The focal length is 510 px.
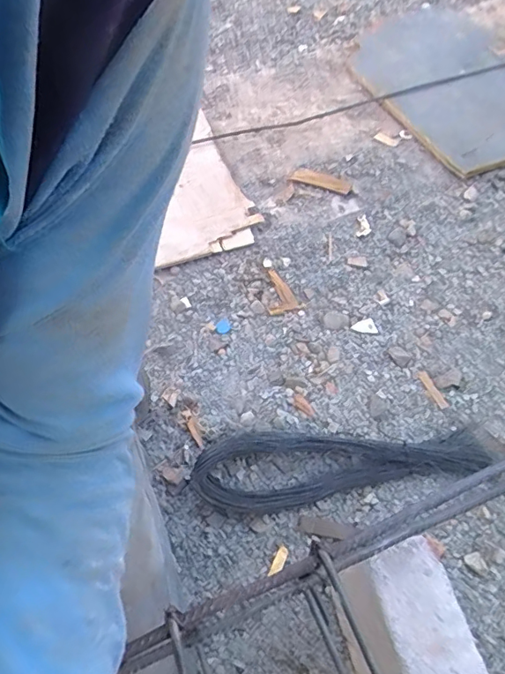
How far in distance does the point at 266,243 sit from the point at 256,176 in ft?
0.653

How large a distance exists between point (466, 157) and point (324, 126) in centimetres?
32.3

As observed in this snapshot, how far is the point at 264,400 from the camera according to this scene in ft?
2.676

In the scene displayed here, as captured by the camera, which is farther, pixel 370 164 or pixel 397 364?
pixel 370 164

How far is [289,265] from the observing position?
95.5 cm

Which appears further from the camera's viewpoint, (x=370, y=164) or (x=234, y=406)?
(x=370, y=164)

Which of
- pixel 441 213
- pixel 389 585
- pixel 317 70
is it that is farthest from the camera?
pixel 317 70

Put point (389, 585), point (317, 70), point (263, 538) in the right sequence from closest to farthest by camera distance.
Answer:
point (389, 585) → point (263, 538) → point (317, 70)

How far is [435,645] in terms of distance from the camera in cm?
45.9

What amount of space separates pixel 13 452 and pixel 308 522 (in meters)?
0.525

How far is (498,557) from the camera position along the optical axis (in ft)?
2.248

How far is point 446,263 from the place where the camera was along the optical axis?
3.175ft

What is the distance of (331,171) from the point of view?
1.109 metres

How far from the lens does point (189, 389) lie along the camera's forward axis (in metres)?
0.824

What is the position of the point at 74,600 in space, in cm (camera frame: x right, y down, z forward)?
(-8.7, 12.9, 24.8)

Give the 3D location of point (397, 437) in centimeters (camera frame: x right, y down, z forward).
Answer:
(22.3, 15.4, 78.9)

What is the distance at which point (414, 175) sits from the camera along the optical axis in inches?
43.10

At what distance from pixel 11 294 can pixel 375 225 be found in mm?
908

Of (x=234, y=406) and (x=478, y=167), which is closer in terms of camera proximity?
(x=234, y=406)

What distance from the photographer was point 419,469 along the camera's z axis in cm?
73.8

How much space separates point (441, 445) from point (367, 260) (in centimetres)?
37.8

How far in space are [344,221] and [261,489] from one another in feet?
1.856

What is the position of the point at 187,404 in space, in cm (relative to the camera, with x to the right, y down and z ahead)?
(-10.3, 10.7, 80.1)
